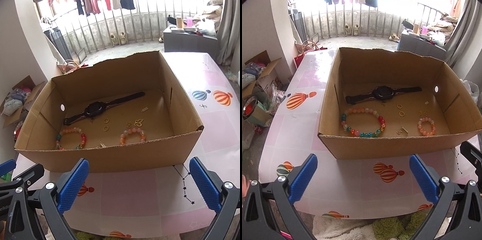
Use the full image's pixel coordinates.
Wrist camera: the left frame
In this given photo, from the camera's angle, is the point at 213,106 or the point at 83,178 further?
the point at 213,106

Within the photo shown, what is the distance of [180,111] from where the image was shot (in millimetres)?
183

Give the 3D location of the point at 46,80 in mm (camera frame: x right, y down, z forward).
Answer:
(-855, -453, 1195)

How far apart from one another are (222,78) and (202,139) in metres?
0.298

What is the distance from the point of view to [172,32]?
3.315 ft

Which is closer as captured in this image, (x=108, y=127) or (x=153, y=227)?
(x=153, y=227)

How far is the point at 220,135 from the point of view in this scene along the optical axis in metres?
0.208

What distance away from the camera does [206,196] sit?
5.9 centimetres

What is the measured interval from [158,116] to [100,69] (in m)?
0.193

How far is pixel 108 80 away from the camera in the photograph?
1.095 feet

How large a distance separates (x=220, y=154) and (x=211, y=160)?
27mm

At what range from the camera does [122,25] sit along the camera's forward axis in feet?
6.454

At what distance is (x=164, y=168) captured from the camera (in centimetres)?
20.8

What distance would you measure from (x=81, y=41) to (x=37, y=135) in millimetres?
2716

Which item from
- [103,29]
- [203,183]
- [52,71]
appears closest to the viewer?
[203,183]

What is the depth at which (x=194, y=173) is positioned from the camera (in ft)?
0.278

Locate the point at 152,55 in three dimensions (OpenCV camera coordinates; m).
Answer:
(0.075, -0.164, 0.274)

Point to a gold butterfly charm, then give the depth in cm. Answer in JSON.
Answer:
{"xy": [139, 122], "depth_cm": 28.9}
